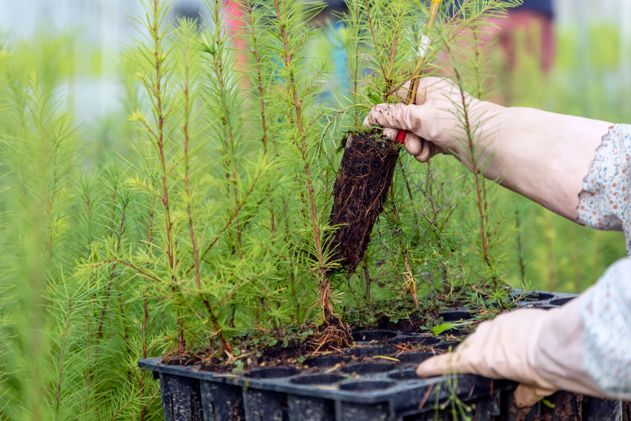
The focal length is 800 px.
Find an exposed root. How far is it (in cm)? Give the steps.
Pixel: (360, 193)
Endpoints: (344, 268), (375, 132)
Size in the image = √((375 - 344)² + (268 - 132)²) = 139 px
Physical size ≈ 9.9 cm
Depth = focal length · physical size / size in the image = 800 · 9.9 / 139 = 57.0 cm
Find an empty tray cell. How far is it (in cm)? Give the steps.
Pixel: (317, 379)
Endpoints: (289, 380), (346, 377)
Size in the image = √((346 - 289)² + (380 - 377)²) = 57 px
Physical size ≈ 3.5 cm
Depth = focal length · physical size / size in the image = 800 · 3.5 / 57 = 49.1 cm
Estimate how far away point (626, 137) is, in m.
0.541
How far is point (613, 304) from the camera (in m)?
0.433
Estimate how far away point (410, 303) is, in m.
0.633
